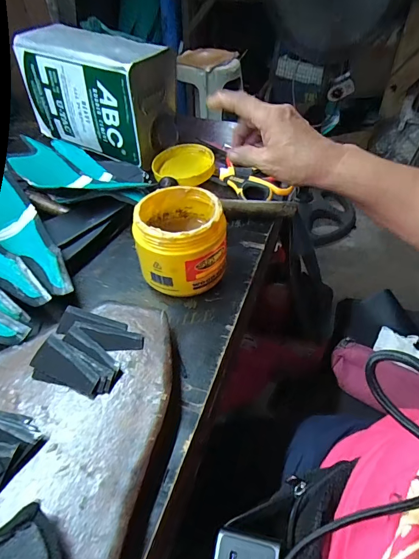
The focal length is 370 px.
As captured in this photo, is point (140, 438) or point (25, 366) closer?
point (140, 438)

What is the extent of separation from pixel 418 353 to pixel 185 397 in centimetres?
38.1

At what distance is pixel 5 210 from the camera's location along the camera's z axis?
1.566ft

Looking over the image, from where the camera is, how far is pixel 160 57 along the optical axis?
1.736 feet

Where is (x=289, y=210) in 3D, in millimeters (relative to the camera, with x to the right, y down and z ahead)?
(104, -90, 485)

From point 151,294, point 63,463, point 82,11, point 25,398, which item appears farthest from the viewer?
point 82,11

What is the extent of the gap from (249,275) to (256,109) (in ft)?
0.576

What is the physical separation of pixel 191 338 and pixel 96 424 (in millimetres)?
120

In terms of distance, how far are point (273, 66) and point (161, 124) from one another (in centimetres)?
200.3

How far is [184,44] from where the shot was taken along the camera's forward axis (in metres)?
2.191

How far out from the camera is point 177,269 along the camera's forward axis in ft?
1.200

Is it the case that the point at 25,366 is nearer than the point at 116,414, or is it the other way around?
the point at 116,414

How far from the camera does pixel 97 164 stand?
0.557 m

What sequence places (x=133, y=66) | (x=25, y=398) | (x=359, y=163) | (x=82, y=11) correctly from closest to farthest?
(x=25, y=398)
(x=359, y=163)
(x=133, y=66)
(x=82, y=11)

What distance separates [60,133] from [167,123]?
0.617 ft

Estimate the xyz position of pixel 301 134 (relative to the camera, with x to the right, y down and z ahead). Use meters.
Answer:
(0.089, -0.140, 0.357)

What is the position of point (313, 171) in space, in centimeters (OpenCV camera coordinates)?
(9.9, -10.4, 35.4)

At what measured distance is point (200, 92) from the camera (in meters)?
1.577

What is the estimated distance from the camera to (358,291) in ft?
4.641

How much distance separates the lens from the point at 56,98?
22.74 inches

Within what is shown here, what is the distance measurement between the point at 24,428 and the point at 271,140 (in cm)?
33.2

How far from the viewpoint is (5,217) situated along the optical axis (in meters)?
0.475

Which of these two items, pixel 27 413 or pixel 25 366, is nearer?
pixel 27 413
